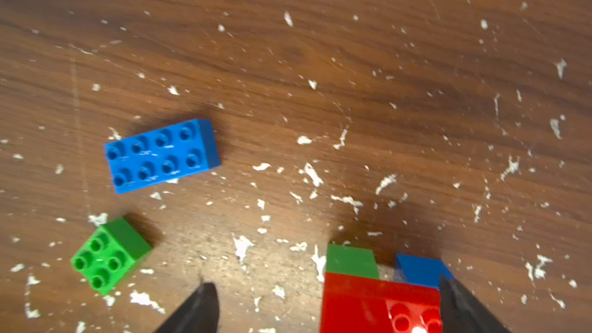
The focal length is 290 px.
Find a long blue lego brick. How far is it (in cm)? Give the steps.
Position in the image: (171, 152)
Edges: (110, 169), (214, 140)
Apparent span = √((214 - 110)² + (169 - 140)²) = 108 px
True span ≈ 6.8 cm
Distance = focal length × true span / apparent span = 290 × 6.8 / 108 = 18.3 cm
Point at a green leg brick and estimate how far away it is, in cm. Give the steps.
Position in the image: (116, 247)
Edges: (91, 236), (127, 272)
Apparent span = √((127 - 91)² + (272 - 236)²) = 51 px
True span ≈ 3.2 cm
Distance = focal length × true span / apparent span = 290 × 3.2 / 51 = 18.2 cm
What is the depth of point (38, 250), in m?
0.213
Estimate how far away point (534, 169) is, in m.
0.195
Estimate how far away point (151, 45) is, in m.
0.205
